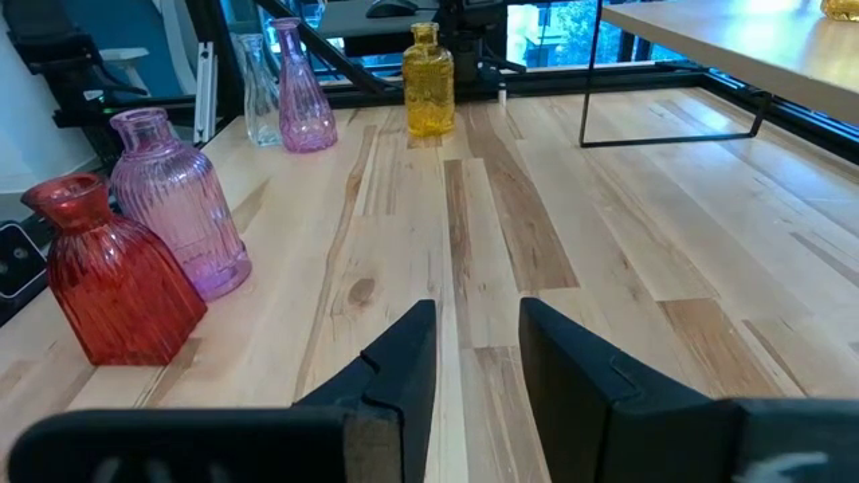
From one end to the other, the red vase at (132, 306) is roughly 11.8 cm.
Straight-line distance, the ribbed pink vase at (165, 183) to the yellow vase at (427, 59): 34.4 cm.
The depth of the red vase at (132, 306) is 24.9 cm.
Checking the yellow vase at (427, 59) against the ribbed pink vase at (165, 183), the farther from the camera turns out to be the yellow vase.
